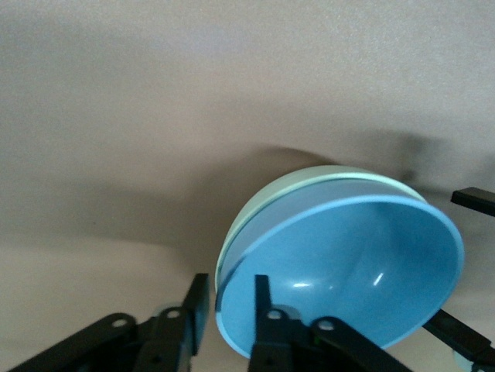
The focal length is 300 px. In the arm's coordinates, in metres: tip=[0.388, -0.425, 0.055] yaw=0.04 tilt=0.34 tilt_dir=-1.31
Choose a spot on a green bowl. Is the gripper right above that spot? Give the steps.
Green bowl: at (309, 177)
Where the gripper would land: (231, 300)
Offset right in the image ≈ 0.046 m
Offset up in the image ≈ 0.063 m
Image right, in the arm's axes = (cos(yaw), sin(yaw)) = (cos(0.04), sin(0.04)) = (0.999, 0.040)
Image up, in the arm's axes = (-sin(yaw), cos(yaw)) = (-0.040, 0.999)
Move = offset right · image right + offset up · image up = 0.046 · (0.999, 0.040) + 0.063 · (-0.040, 0.999) = (0.043, 0.065) m
Goal = tip + move = (0.388, -0.425) + (0.043, 0.065) = (0.431, -0.360) m
Length of the move = √(0.043² + 0.065²) = 0.078 m
Lined up (within 0.02 m)? 0.078 ≥ 0.02, so no
